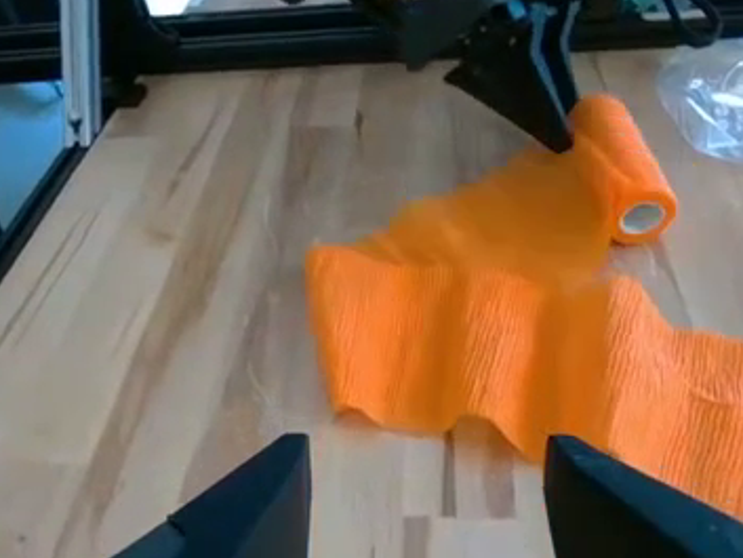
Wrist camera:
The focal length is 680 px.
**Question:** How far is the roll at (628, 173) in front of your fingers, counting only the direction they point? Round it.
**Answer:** around 26 centimetres

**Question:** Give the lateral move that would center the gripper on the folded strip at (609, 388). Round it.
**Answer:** 8 centimetres right

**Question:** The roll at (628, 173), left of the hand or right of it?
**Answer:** right

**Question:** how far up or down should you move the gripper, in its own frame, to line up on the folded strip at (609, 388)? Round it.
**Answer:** 5 centimetres down

